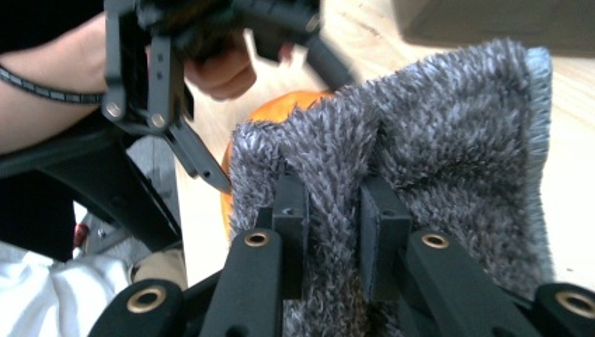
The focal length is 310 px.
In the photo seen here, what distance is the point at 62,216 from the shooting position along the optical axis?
112.9 centimetres

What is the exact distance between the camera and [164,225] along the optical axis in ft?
1.661

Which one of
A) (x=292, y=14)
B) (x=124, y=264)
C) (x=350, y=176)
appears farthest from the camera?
(x=124, y=264)

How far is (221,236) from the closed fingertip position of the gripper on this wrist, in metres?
0.154

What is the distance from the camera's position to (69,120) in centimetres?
31.4

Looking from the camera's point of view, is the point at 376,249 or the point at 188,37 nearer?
the point at 376,249

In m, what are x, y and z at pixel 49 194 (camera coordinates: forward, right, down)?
(1.112, -0.909, 0.097)

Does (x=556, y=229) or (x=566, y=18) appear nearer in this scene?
(x=556, y=229)

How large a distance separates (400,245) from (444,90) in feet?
0.147

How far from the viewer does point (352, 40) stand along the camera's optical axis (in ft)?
1.150

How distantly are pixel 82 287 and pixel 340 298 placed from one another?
1.081ft

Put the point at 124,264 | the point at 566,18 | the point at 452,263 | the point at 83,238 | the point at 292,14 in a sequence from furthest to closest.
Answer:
the point at 83,238 → the point at 124,264 → the point at 566,18 → the point at 292,14 → the point at 452,263

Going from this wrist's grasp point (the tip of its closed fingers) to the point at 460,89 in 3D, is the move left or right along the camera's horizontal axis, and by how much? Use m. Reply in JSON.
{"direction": "right", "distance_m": 0.036}

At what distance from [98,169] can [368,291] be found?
1.379ft

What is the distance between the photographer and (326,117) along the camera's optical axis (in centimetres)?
8.2

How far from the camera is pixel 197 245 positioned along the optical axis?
0.244 metres

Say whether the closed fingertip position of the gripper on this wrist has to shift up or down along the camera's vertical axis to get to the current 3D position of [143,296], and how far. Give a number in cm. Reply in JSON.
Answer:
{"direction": "down", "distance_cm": 1.8}

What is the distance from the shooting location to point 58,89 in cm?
27.1

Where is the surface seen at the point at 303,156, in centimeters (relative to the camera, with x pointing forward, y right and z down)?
(8.3, 0.2, -0.3)

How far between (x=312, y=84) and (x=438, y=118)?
25.2 cm

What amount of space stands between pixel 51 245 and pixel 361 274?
1.308m

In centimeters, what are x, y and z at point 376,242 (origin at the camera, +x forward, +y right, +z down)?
(7.1, 1.9, 1.7)

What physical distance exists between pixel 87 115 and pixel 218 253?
0.773 feet

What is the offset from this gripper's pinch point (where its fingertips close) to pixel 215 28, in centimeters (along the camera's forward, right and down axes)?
(5.8, -5.5, -8.5)

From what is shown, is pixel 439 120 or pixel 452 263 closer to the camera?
pixel 452 263

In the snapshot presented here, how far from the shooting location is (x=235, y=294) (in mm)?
52

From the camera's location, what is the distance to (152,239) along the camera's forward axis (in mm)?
510
